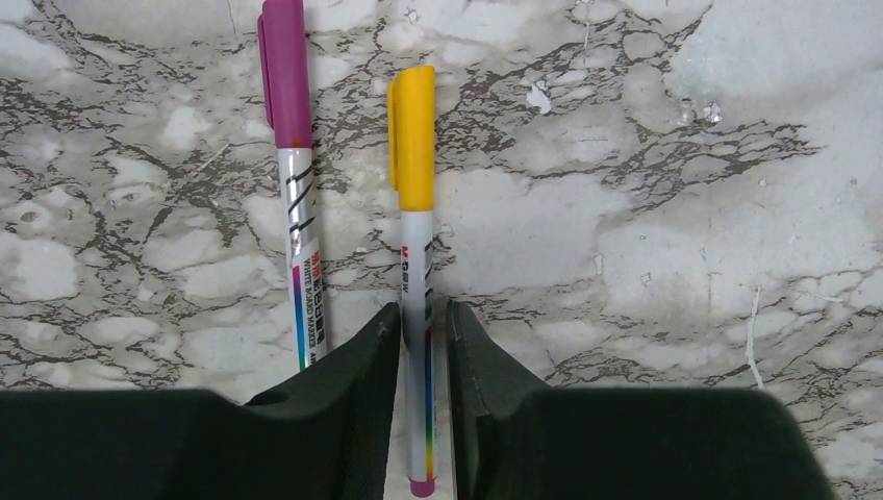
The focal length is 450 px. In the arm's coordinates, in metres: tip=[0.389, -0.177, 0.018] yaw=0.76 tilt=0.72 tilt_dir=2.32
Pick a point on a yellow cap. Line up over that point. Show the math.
Yellow cap: at (409, 93)
Going straight down, the gripper lands at: (423, 311)
Error right in the image ~ -0.004 m
Error up in the image ~ 0.067 m
Image right, in the arm's axes = (cos(yaw), sin(yaw)) = (cos(0.76), sin(0.76)) = (0.725, 0.689)
Image up, in the arm's axes = (-sin(yaw), cos(yaw)) = (-0.689, 0.725)
Move = error right * image right + error up * image up = -0.004 * (0.725, 0.689) + 0.067 * (-0.689, 0.725) = (-0.049, 0.046) m
Target = tip + move = (0.389, -0.177) + (-0.049, 0.046) = (0.340, -0.131) m
Distance to move = sqrt((-0.049)**2 + 0.046**2) = 0.067 m
Lined up before moving (within 0.02 m)? 0.067 >= 0.02, so no
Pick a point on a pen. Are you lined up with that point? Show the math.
Pen: at (280, 21)
Going straight down, the gripper lands at: (423, 311)
Error right in the image ~ -0.040 m
Error up in the image ~ 0.087 m
Image right, in the arm's axes = (cos(yaw), sin(yaw)) = (cos(0.76), sin(0.76)) = (0.725, 0.689)
Image up, in the arm's axes = (-sin(yaw), cos(yaw)) = (-0.689, 0.725)
Move = error right * image right + error up * image up = -0.040 * (0.725, 0.689) + 0.087 * (-0.689, 0.725) = (-0.089, 0.036) m
Target = tip + move = (0.389, -0.177) + (-0.089, 0.036) = (0.300, -0.141) m
Distance to move = sqrt((-0.089)**2 + 0.036**2) = 0.096 m
Lined up (within 0.02 m)? 0.096 >= 0.02, so no
